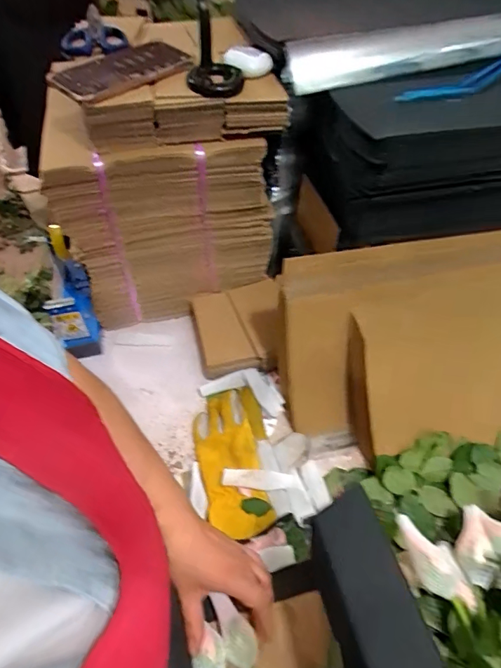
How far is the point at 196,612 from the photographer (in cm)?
42.2

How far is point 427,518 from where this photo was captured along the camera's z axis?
0.532 metres

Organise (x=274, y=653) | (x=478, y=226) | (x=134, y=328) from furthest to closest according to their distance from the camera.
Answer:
1. (x=134, y=328)
2. (x=478, y=226)
3. (x=274, y=653)

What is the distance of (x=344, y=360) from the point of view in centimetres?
57.0

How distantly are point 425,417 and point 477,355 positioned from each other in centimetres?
10.4

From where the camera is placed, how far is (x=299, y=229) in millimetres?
715

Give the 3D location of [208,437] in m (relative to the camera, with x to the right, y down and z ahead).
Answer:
(-0.059, 0.143, 0.605)

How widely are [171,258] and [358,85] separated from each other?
0.354m

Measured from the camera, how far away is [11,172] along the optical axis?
2.016 meters

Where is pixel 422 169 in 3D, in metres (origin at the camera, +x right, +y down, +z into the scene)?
(0.189, -0.180, 0.479)

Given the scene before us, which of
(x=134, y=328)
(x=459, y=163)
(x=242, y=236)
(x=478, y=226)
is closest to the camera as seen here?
(x=459, y=163)

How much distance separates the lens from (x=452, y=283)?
0.553 metres

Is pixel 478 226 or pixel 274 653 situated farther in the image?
pixel 478 226

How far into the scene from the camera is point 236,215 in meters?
0.644

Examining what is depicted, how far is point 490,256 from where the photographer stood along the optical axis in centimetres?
59.5

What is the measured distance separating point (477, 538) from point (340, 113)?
0.487 metres

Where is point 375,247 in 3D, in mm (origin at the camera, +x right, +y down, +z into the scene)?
(153, -106, 536)

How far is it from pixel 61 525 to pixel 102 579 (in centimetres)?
3.1

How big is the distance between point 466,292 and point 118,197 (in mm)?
469

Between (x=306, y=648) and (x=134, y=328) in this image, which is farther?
(x=134, y=328)

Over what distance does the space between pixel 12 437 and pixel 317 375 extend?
1.430ft

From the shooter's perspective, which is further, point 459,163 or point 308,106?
point 308,106

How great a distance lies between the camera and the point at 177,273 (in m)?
0.707
